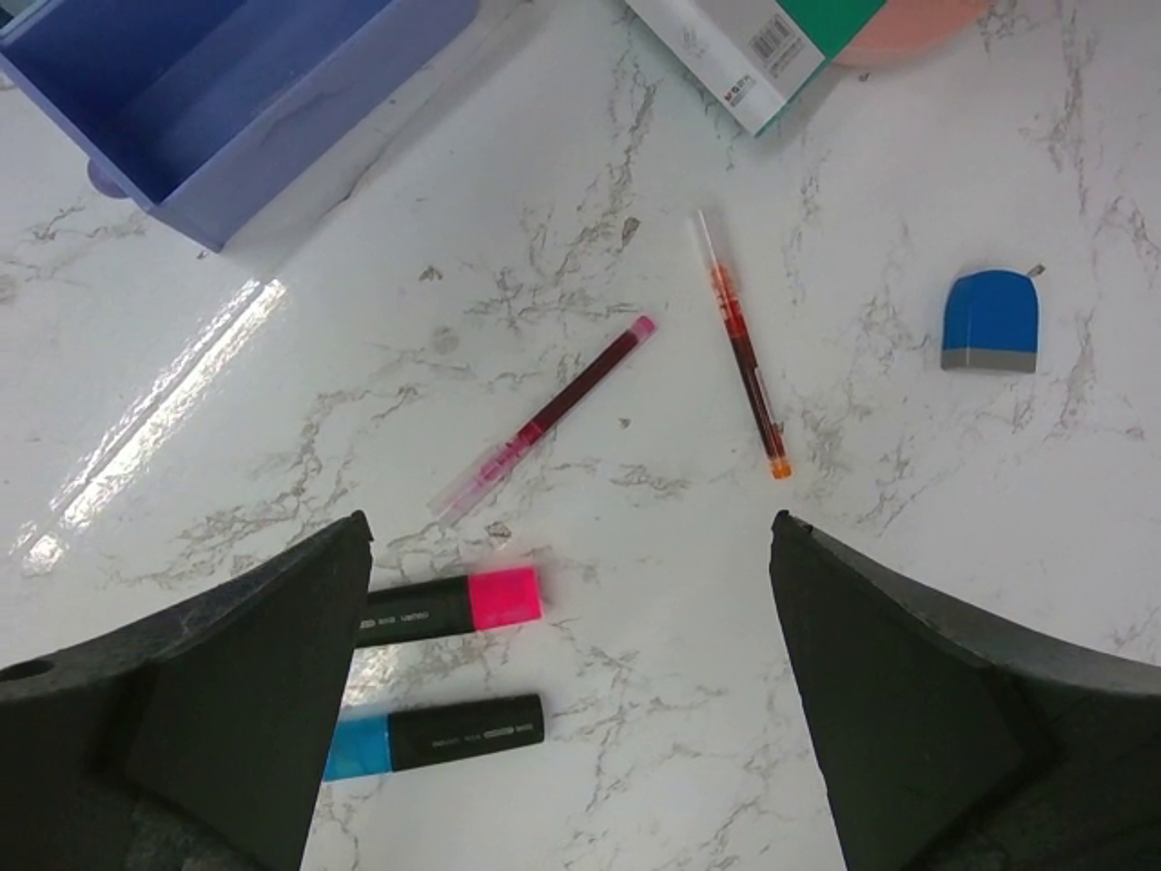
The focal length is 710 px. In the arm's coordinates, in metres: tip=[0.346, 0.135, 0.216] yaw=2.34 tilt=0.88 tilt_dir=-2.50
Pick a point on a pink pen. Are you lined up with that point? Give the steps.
Pink pen: at (478, 481)
Where the gripper would land if lowered straight down: (505, 482)
Gap right in the picture ≈ -0.013 m
Gap up in the picture ≈ 0.000 m
Picture right, in the arm's axes = (cos(yaw), sin(yaw)) = (cos(2.34), sin(2.34)) = (-0.696, 0.718)
Picture up, in the arm's axes = (-sin(yaw), cos(yaw)) = (-0.718, -0.696)
Move = gap right · picture right + gap up · picture up = -0.013 · (-0.696, 0.718) + 0.000 · (-0.718, -0.696) = (0.009, -0.009) m
New position = tip + move = (0.346, 0.135) + (0.009, -0.009) = (0.355, 0.126) m
Length of the move = √(0.009² + (-0.009)²) = 0.013 m
Lined up (within 0.02 m)? 0.013 < 0.02, so yes
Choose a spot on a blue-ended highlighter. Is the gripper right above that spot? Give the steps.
Blue-ended highlighter: at (409, 739)
Where the gripper would land if lowered straight down: (505, 482)
Gap right in the picture ≈ -0.045 m
Gap up in the picture ≈ -0.119 m
Picture right, in the arm's axes = (cos(yaw), sin(yaw)) = (cos(2.34), sin(2.34)) = (-0.696, 0.718)
Picture up, in the arm's axes = (-sin(yaw), cos(yaw)) = (-0.718, -0.696)
Move = gap right · picture right + gap up · picture up = -0.045 · (-0.696, 0.718) + (-0.119) · (-0.718, -0.696) = (0.117, 0.051) m
New position = tip + move = (0.346, 0.135) + (0.117, 0.051) = (0.463, 0.186) m
Length of the move = √(0.117² + 0.051²) = 0.128 m
Lined up (within 0.02 m)? 0.128 ≥ 0.02, so no
